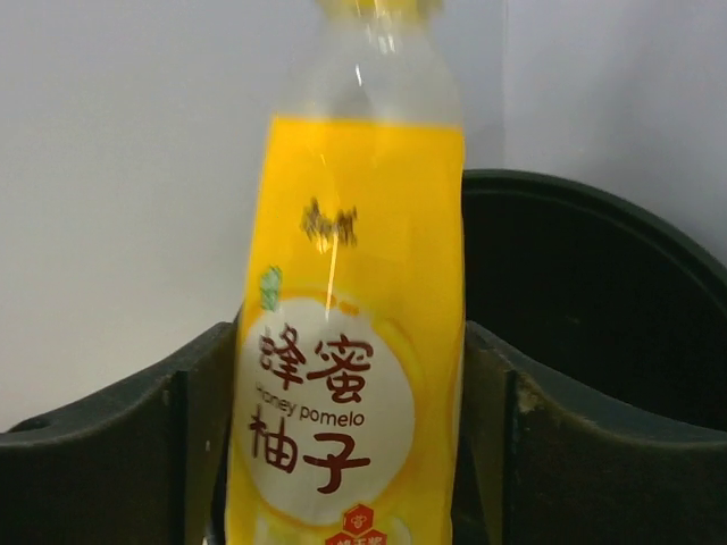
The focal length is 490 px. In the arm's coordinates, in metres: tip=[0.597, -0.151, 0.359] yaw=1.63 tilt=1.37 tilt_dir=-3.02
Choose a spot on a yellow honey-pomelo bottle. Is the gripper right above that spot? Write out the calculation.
Yellow honey-pomelo bottle: pixel (349, 227)
Where the gripper would land: (346, 331)
Offset right in the picture ≈ 0.012 m
Offset up in the picture ≈ 0.014 m
Picture right, in the arm's axes = (cos(yaw), sin(yaw)) = (cos(1.63), sin(1.63)) = (-0.059, 0.998)
Picture up, in the arm's axes = (-sin(yaw), cos(yaw)) = (-0.998, -0.059)
Move = offset right * picture right + offset up * picture up = 0.012 * (-0.059, 0.998) + 0.014 * (-0.998, -0.059) = (-0.015, 0.011) m
Goal = tip + move = (0.597, -0.151) + (-0.015, 0.011) = (0.582, -0.140) m
Length of the move = sqrt((-0.015)^2 + 0.011^2) = 0.019 m
Lined up (within 0.02 m)? 0.019 < 0.02, so yes
